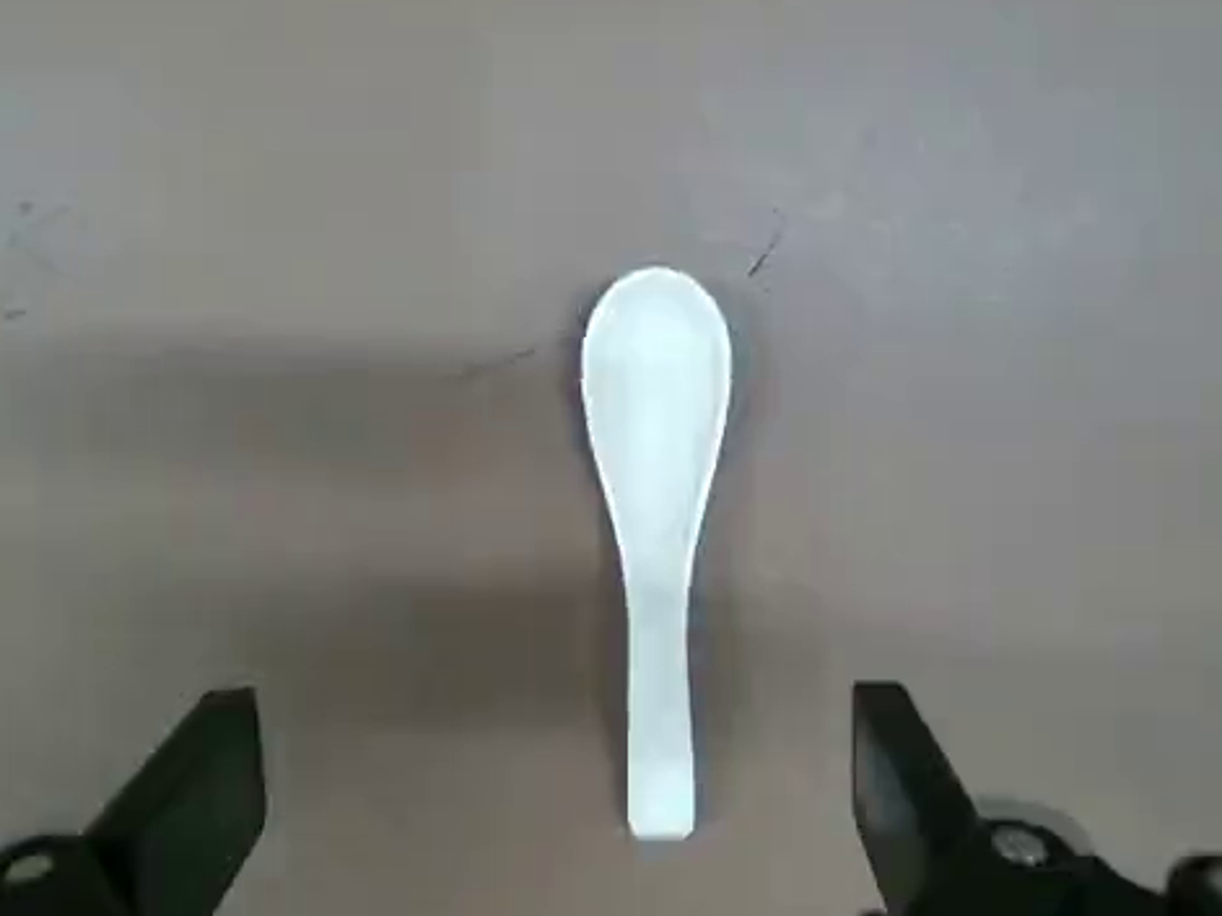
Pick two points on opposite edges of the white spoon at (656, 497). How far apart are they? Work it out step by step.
Real size ≈ 14.0 cm
Endpoints: (656, 268), (656, 836)
Apparent size = 836 − 268 = 568 px
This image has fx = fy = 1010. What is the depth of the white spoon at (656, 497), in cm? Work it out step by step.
Distance = focal length × real size / apparent size = 1010 × 14.0 / 568 = 24.9 cm
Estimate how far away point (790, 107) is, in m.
0.250
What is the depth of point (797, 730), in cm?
25.8
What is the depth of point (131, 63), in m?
0.252
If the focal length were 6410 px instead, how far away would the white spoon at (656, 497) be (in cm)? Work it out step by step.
Distance = focal length × real size / apparent size = 6410 × 14.0 / 568 = 158.0 cm
